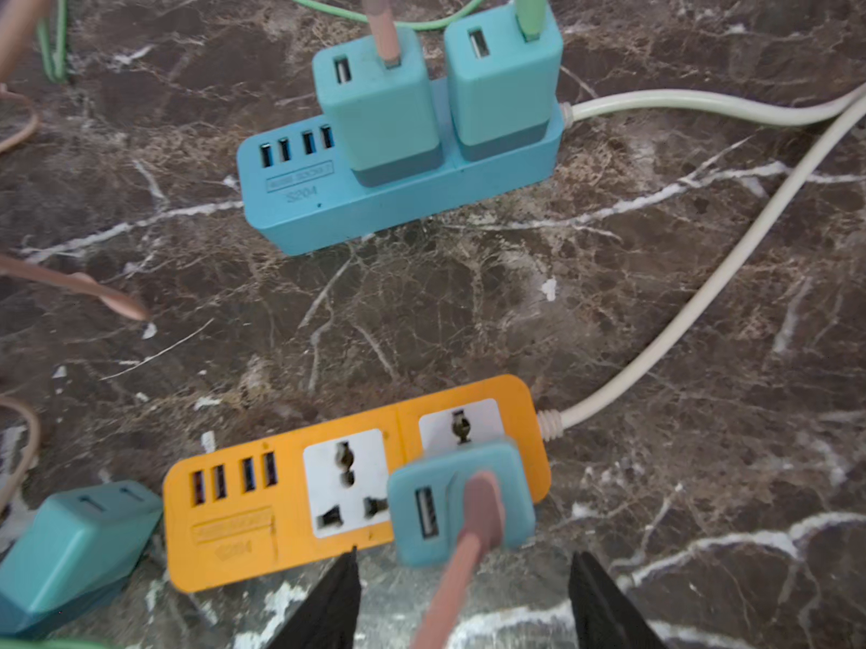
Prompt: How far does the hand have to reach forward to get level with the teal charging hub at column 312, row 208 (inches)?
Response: approx. 4.5 inches

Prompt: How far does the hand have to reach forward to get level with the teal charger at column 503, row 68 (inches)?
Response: approx. 3.6 inches

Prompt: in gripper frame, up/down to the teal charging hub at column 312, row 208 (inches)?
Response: 2.2 inches up

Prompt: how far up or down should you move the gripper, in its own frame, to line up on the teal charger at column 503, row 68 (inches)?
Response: 4.2 inches up

